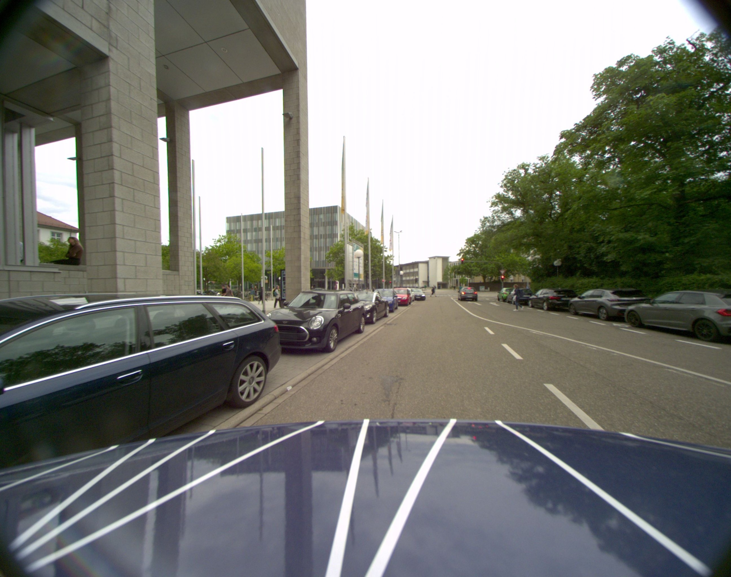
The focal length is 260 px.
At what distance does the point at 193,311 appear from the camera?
303 cm

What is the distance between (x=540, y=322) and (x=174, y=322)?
43.4 ft

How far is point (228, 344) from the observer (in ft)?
10.0

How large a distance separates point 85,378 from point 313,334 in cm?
369

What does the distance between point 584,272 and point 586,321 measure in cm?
1583

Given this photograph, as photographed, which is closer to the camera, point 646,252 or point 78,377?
point 78,377

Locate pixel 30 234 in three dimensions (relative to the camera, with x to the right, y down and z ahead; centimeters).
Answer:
(-667, -112, 509)

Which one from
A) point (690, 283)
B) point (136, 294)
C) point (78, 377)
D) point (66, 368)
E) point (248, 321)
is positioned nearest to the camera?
point (78, 377)

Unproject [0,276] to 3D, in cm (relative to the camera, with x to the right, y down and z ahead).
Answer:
(-623, -25, 437)

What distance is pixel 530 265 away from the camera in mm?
27609

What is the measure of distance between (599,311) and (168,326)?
15819mm

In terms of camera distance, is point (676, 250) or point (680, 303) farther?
point (676, 250)

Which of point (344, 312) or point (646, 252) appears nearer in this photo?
point (344, 312)

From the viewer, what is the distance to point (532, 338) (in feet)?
26.2

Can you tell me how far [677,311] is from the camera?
7.85 metres

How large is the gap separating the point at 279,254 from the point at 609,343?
4670cm

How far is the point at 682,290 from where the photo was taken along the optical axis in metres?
11.0

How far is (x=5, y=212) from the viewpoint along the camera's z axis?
15.8 ft

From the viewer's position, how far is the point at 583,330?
9.63 m

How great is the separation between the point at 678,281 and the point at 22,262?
836 inches

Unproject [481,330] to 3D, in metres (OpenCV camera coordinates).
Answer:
(4.31, 1.48, 9.69)

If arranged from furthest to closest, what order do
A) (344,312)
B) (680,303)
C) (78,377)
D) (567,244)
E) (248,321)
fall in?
(567,244) → (680,303) → (344,312) → (248,321) → (78,377)

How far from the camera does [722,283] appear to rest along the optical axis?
945 centimetres
